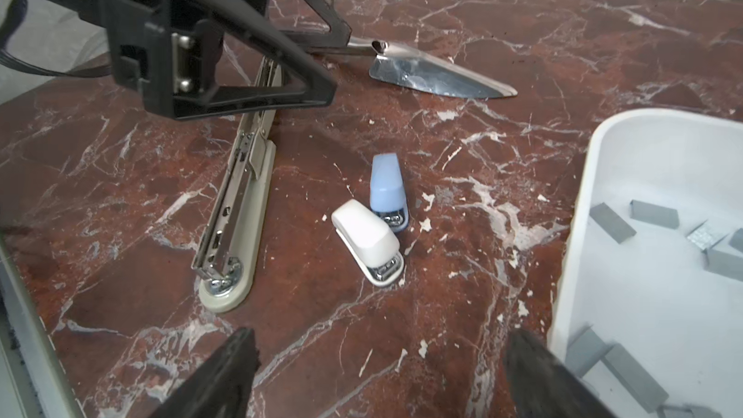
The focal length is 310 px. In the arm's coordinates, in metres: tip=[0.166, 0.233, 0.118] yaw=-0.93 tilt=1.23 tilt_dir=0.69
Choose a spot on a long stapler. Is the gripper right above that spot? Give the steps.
Long stapler: at (246, 220)
Where the gripper would land: (401, 405)
Offset right in the image ≈ -0.119 m
Offset up in the image ≈ 0.118 m
Image right, in the arm's axes = (cos(yaw), sin(yaw)) = (cos(-0.93), sin(-0.93)) = (0.598, -0.802)
Image up, in the arm's axes = (-sin(yaw), cos(yaw)) = (0.802, 0.598)
Move = offset right · image right + offset up · image up = -0.119 · (0.598, -0.802) + 0.118 · (0.802, 0.598) = (0.023, 0.166) m
New position = tip + move = (0.166, 0.233) + (0.023, 0.166) = (0.189, 0.399) m
Distance to move = √(0.023² + 0.166²) = 0.168 m
Lined up (within 0.02 m)? 0.168 ≥ 0.02, so no
